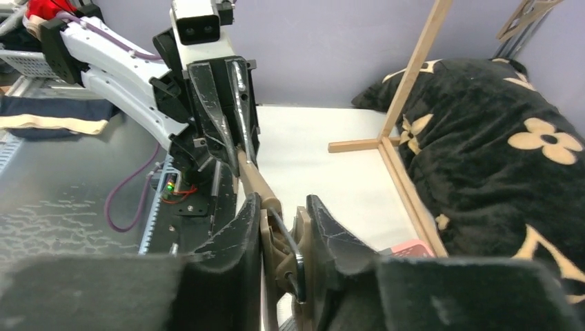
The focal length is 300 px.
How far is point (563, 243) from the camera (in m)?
0.419
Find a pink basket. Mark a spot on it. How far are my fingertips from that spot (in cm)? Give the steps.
Where the fingertips would meet: pixel (287, 200), depth ≈ 15.0 cm
Pink basket: pixel (413, 248), depth ≈ 52.5 cm
Ahead = object depth − fingertip depth = 52.5 − 15.0 = 37.5 cm
Right of the fingertips ≈ 21.8 cm
Down from the fingertips ≈ 12.8 cm
Total distance = √(ahead² + right² + down²) = √(37.5² + 21.8² + 12.8²) = 45.2 cm
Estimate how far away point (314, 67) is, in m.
0.811
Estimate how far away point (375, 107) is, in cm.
83.9
